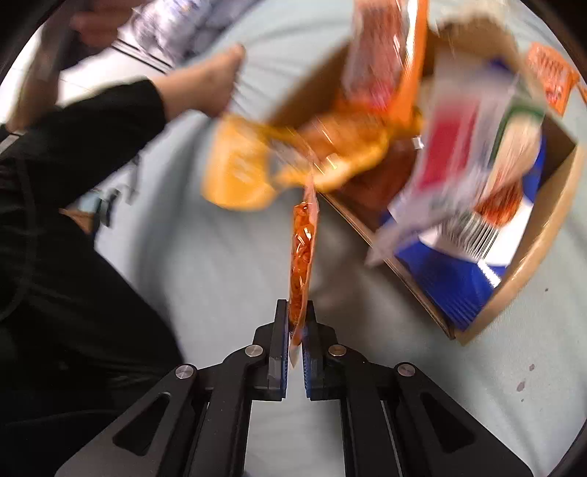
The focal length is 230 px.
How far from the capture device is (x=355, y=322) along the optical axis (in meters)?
0.111

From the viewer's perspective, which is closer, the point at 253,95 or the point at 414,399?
the point at 414,399

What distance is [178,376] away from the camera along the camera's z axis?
0.201 feet

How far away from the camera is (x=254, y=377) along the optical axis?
7.0 cm

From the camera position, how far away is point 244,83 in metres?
0.230

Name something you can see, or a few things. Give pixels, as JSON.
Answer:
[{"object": "thin orange noodle-snack packet", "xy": [303, 257]}, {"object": "blue-white pack", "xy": [451, 283]}, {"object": "yellow-orange bag", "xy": [250, 165]}]

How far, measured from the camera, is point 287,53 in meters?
0.194

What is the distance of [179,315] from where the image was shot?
0.682 ft

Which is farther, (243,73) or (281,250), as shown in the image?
(243,73)

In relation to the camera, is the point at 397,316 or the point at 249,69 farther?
the point at 249,69

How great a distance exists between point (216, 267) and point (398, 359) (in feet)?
0.510

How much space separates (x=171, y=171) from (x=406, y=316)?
0.313 m

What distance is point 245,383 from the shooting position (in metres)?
0.063

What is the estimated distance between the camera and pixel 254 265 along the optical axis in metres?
0.168

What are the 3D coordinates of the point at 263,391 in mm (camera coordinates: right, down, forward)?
(-10, 48, 65)

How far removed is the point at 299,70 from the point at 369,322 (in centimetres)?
23.4

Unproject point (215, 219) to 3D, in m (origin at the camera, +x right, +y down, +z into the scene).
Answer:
(-0.070, -0.025, 0.201)

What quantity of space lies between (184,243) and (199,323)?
8.4cm
